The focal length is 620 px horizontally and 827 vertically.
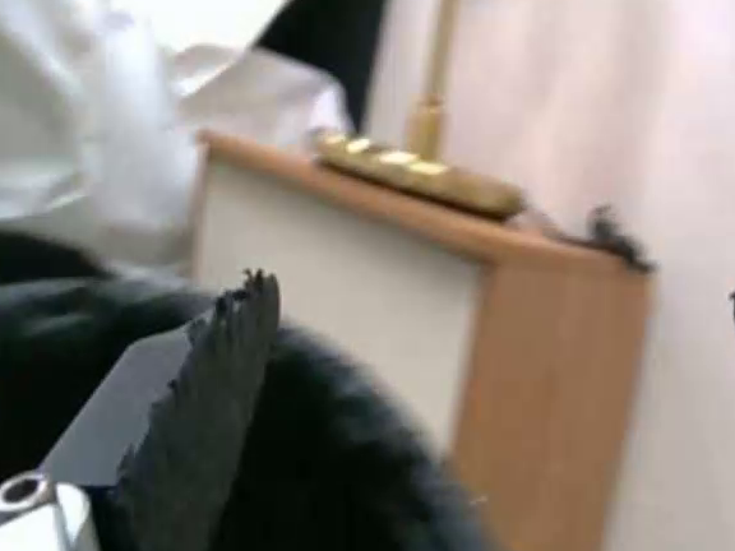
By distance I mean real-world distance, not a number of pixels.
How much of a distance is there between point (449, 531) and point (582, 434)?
42.9 cm

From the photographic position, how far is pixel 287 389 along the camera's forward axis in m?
0.25

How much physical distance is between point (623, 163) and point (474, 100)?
23.8cm

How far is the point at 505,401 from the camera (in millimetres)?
481

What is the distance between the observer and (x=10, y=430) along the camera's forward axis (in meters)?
0.26

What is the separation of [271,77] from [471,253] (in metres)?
0.52

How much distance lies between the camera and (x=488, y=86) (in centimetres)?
85.3

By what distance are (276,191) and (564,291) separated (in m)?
0.27

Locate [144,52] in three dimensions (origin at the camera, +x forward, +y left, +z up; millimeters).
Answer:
(742, 243, 185)

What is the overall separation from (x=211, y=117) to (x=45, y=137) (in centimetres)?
24.8

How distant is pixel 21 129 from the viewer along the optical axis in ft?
1.83

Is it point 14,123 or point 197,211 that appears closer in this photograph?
point 14,123

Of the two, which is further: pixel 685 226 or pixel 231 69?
pixel 231 69

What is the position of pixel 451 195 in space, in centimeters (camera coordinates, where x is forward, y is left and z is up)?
(56.0, -7.7, 5.4)

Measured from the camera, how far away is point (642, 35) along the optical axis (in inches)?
27.56

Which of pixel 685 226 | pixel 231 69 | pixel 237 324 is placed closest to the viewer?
pixel 237 324

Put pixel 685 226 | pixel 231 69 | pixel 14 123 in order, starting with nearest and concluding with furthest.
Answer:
pixel 14 123, pixel 685 226, pixel 231 69

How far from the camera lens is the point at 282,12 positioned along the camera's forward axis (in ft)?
3.09

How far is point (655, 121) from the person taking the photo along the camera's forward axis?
68.2cm

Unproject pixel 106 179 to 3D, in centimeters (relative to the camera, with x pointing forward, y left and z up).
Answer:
(69.6, 26.7, 7.4)

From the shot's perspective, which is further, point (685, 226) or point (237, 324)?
point (685, 226)

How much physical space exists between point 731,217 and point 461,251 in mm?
366

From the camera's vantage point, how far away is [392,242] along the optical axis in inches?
19.33
